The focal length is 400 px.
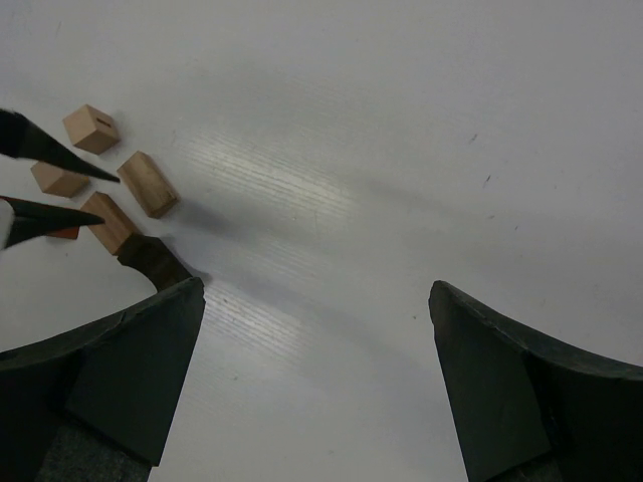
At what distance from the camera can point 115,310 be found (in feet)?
1.219

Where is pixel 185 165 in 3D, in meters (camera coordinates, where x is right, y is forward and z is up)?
(-0.135, 0.368, 0.069)

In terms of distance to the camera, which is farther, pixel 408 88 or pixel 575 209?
pixel 408 88

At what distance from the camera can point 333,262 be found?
0.332 m

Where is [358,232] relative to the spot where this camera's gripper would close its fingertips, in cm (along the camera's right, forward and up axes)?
(2.9, 18.0, 2.4)

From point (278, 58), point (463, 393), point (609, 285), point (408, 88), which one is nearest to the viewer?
point (463, 393)

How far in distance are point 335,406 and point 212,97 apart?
0.296 m

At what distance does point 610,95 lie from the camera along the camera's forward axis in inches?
11.73

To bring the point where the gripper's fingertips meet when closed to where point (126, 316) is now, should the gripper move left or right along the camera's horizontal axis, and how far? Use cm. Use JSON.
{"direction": "left", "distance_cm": 4.8}

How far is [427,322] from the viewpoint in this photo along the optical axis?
12.29 inches

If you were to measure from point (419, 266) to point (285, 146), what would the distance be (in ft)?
0.510

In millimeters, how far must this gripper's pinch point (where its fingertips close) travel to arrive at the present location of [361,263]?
180

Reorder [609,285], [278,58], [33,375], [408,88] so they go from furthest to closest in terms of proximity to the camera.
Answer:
1. [278,58]
2. [408,88]
3. [609,285]
4. [33,375]

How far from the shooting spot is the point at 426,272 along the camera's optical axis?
1.035 feet

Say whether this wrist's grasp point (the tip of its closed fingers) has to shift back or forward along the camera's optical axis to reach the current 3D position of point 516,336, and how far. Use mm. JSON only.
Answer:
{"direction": "back", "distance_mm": 60}

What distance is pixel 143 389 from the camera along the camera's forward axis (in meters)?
0.103

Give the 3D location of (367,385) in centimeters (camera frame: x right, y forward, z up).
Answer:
(3.0, 31.8, -11.8)

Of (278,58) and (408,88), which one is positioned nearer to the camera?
(408,88)

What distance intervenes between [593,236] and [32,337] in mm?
511

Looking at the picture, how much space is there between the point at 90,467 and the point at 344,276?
0.835ft

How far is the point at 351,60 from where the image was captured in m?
0.343

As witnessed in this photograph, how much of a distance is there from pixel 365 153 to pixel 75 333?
0.902 ft

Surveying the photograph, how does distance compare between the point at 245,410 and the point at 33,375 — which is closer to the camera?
the point at 33,375

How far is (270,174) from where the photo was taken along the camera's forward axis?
0.350 metres

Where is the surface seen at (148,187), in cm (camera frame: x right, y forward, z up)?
(-16.5, 35.8, 4.7)

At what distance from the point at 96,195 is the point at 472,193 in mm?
336

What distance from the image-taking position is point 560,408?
0.064 metres
